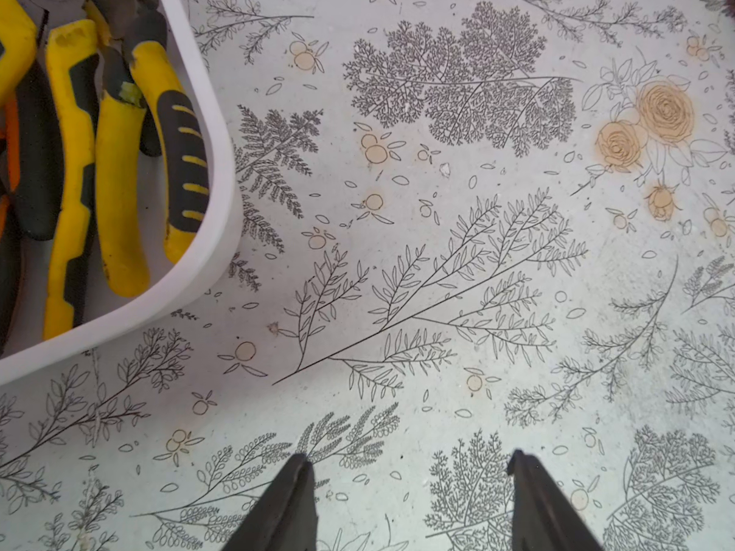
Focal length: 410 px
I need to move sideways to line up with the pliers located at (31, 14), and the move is 5.9 in to the left.
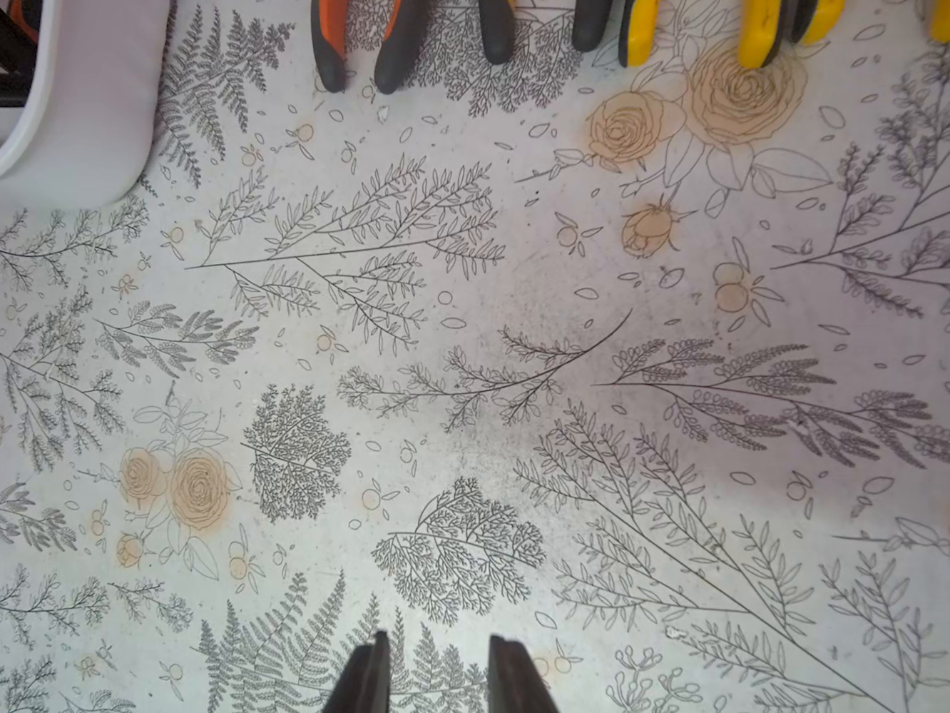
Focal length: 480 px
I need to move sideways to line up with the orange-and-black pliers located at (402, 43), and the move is 0.6 in to the left.
